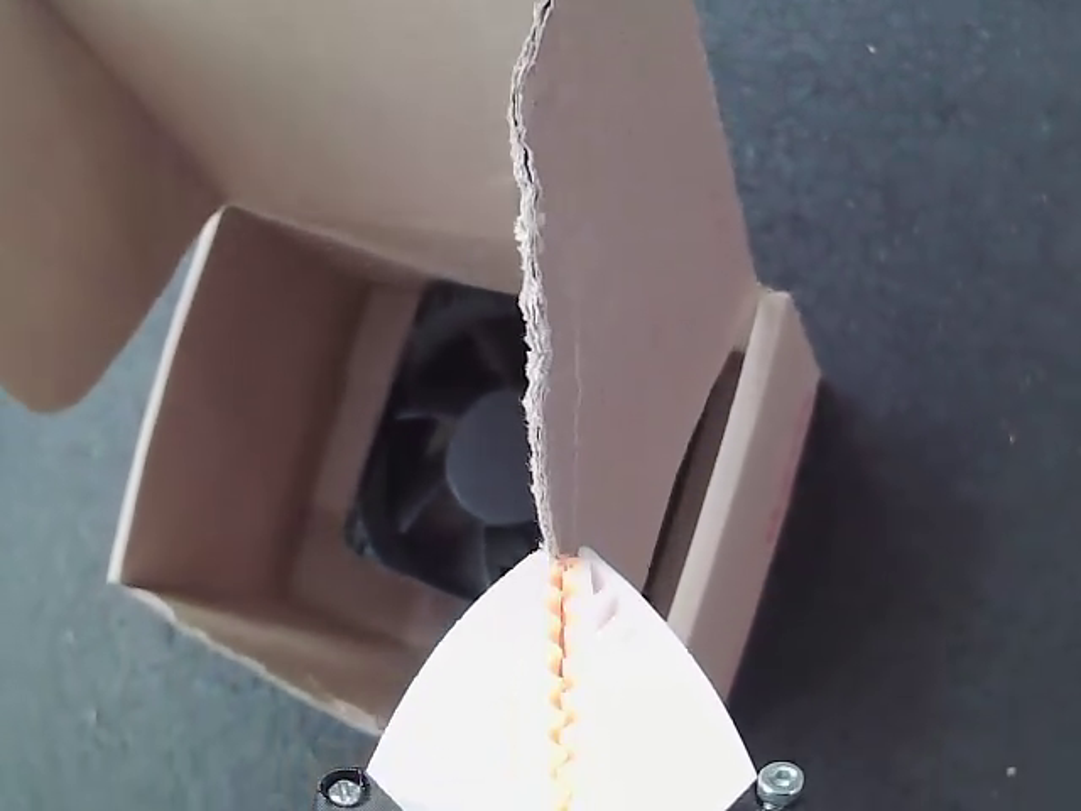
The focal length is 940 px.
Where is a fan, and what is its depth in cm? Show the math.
Position in the image: (445, 511)
Opposite edges: (425, 580), (517, 309)
Size in the image = sqrt((517 - 425)**2 + (580 - 309)**2) = 286 px
Actual size ~ 8.8 cm
Depth = focal length * actual size / size in the image = 940 * 8.8 / 286 = 28.9 cm
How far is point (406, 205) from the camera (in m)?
0.23
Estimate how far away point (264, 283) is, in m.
0.28
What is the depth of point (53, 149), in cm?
19.8
